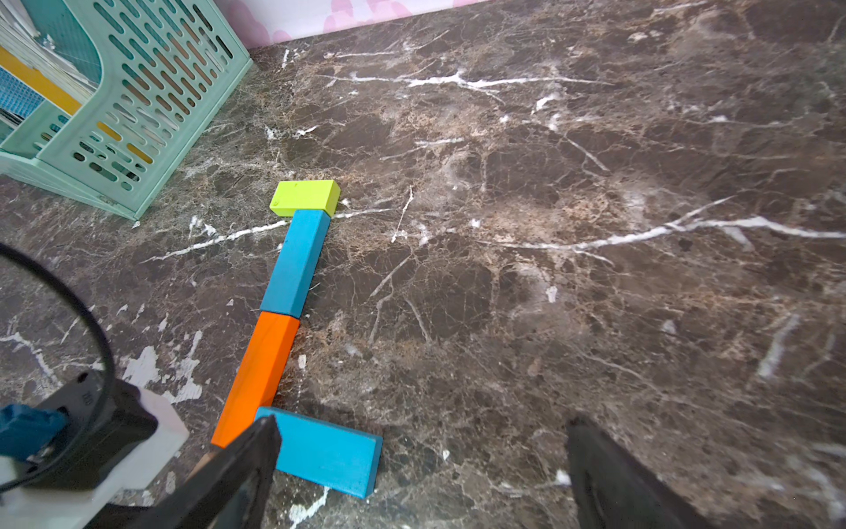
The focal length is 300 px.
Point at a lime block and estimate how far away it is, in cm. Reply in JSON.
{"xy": [305, 197], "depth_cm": 27.4}
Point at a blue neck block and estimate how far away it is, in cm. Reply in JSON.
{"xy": [298, 264], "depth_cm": 24.6}
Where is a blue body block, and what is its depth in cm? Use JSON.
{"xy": [328, 451], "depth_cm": 18.5}
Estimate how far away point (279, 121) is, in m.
0.356
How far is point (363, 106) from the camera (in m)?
0.330
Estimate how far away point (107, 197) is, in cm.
31.4
